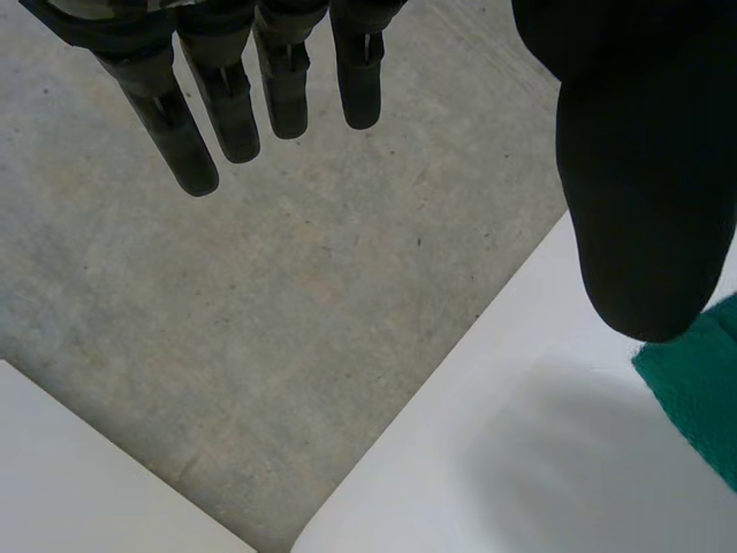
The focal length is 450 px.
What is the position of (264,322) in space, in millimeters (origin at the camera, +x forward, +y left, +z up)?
(471, 110, -43)

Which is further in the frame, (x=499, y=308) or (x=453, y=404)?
(x=499, y=308)

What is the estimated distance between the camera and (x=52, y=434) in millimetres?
407

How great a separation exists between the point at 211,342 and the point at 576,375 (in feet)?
1.160

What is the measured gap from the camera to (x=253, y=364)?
0.473m

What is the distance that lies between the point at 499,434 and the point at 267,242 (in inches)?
11.64

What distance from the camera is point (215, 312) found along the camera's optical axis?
0.468 m

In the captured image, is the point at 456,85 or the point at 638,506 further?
the point at 456,85

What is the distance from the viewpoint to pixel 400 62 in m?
0.466

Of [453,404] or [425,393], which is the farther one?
[425,393]

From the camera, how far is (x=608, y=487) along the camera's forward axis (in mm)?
183

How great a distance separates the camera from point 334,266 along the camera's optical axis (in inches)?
18.60

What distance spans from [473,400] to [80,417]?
40.0 centimetres

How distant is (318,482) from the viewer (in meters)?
0.483

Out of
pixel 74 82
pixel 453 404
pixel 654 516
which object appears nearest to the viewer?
pixel 654 516

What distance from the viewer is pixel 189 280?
46.4 cm

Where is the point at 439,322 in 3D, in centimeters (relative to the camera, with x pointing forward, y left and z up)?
(48.2, -7.4, -4.4)

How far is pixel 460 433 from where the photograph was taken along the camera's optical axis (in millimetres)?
327

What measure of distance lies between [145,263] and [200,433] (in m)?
0.187

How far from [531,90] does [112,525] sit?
567 mm

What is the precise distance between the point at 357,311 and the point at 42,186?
342 mm

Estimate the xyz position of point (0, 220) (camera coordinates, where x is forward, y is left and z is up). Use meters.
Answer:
(0.450, 0.370, 0.060)

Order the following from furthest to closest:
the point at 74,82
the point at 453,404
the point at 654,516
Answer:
the point at 74,82 > the point at 453,404 > the point at 654,516
